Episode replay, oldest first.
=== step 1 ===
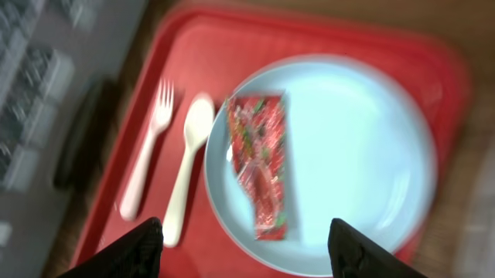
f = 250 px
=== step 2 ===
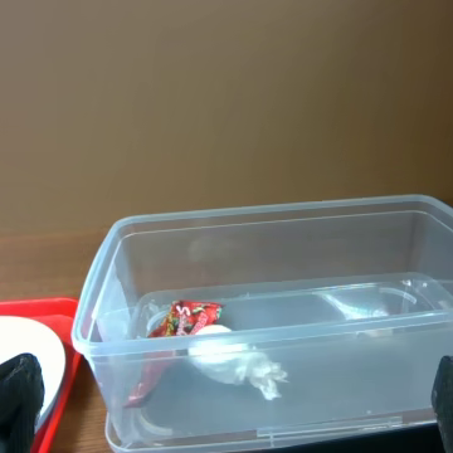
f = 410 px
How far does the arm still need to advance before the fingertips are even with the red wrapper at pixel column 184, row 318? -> 24.1 centimeters or so.
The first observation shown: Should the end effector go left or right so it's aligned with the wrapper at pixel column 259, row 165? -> I'd say right.
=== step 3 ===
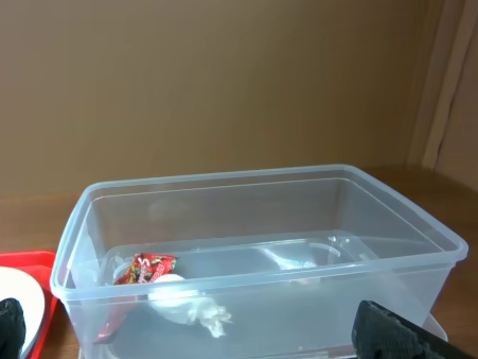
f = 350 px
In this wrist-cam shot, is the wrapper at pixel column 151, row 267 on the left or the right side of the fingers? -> I'd say left.
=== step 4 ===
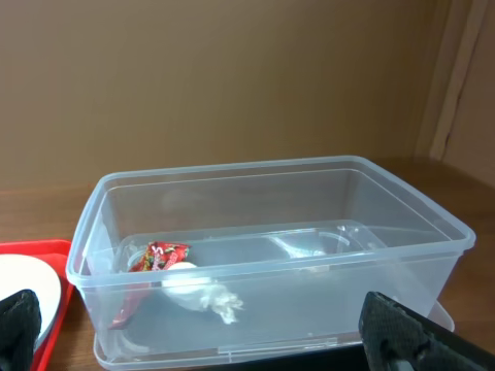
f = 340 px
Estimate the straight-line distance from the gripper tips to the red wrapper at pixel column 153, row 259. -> About 29.8 centimeters.
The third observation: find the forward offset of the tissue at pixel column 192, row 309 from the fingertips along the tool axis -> 11.6 centimeters in the pointing direction.
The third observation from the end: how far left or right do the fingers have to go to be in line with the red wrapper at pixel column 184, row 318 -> Approximately 5.2 centimeters left.
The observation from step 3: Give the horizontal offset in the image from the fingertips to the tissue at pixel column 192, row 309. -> I'd say 0.2 centimeters right.
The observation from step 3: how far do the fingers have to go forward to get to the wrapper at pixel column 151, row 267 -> Looks like 24.5 centimeters.
